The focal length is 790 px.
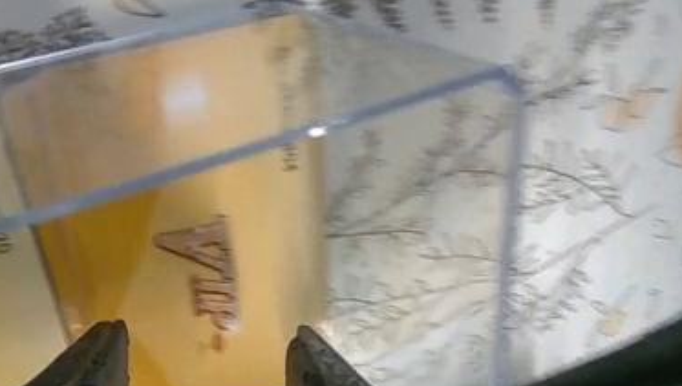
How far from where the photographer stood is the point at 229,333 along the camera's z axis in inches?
6.64

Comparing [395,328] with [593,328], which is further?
[593,328]

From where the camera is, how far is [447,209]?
0.686 feet

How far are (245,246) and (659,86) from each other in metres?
0.135

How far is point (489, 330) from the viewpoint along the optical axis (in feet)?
0.782

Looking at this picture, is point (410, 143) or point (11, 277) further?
point (410, 143)

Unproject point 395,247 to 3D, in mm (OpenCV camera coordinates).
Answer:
(13, 14, 205)

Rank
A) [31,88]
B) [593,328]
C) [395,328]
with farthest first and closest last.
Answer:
[593,328], [395,328], [31,88]

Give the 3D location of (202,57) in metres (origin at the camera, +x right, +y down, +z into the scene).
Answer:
(-0.026, -0.025, 0.147)

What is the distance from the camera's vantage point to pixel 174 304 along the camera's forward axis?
0.159 meters

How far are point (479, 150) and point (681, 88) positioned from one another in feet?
0.235

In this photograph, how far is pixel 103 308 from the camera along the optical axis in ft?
0.495

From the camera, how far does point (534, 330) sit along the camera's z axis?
0.250 m

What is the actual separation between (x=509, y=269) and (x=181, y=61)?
12.5 centimetres

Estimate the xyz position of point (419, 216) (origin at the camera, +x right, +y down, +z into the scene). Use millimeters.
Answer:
(19, 6, 205)

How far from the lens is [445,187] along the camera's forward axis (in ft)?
0.677

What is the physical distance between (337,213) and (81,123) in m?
0.077

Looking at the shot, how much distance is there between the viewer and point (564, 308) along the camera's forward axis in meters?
0.254

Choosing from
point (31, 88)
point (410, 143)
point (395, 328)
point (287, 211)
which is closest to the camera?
point (31, 88)

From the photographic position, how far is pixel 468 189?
211mm

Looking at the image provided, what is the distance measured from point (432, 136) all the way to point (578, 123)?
1.94 inches
